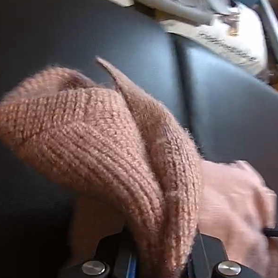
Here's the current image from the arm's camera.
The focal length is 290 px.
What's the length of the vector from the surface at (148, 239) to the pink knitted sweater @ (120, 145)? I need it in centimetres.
3.3 centimeters

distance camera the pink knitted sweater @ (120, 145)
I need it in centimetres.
10.1 centimeters

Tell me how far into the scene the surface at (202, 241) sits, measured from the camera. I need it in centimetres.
9.3 centimeters

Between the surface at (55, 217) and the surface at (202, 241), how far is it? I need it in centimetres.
21.4 centimeters

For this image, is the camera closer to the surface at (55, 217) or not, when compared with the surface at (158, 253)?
no

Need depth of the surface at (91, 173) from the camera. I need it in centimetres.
9.5 centimeters

